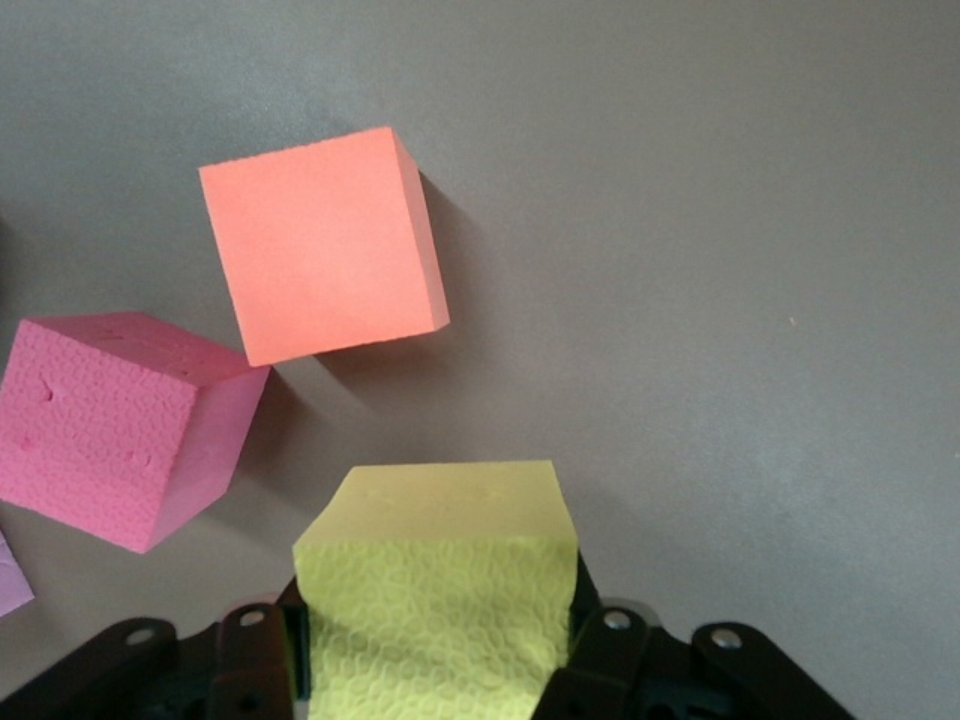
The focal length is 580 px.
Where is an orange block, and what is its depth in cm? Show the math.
Location: (324, 248)
Edge pixels: (303, 145), (347, 346)
Span in the image = √((347 - 303)² + (346 - 145)²) = 206 px
Physical span ≈ 6.1 cm
Depth = focal length · physical span / span in the image = 580 · 6.1 / 206 = 17.2 cm
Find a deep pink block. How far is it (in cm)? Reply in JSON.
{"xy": [120, 428], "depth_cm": 18.2}
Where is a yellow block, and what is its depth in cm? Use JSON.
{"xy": [434, 525], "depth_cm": 12.8}
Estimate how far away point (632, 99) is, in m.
0.224
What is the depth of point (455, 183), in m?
0.230
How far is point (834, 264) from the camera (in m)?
0.229
